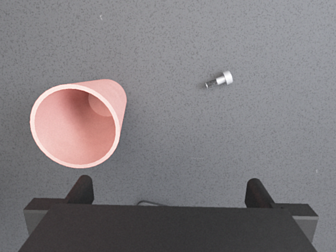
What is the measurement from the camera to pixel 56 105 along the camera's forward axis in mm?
199

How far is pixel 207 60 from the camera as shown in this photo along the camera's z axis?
0.874 ft

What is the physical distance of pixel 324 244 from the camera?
35.8 cm

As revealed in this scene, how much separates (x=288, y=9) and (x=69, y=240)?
0.288 m

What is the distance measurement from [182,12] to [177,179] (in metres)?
0.204

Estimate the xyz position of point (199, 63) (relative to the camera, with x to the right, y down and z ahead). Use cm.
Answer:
(3.6, -7.2, 26.7)

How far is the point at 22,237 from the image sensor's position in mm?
340

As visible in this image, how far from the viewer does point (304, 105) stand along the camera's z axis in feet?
0.940

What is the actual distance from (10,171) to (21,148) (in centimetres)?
4.0

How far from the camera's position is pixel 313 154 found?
308mm

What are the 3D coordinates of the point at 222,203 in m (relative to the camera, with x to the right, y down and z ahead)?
(0.077, 0.109, 0.330)

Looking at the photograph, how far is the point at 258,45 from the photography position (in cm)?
26.3

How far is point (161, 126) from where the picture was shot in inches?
11.44

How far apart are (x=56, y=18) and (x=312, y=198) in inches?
15.62

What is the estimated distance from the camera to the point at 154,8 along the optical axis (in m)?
0.248

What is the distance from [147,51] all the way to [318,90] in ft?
0.682

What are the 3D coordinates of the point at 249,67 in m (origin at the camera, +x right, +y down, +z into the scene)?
(0.094, -0.067, 0.270)
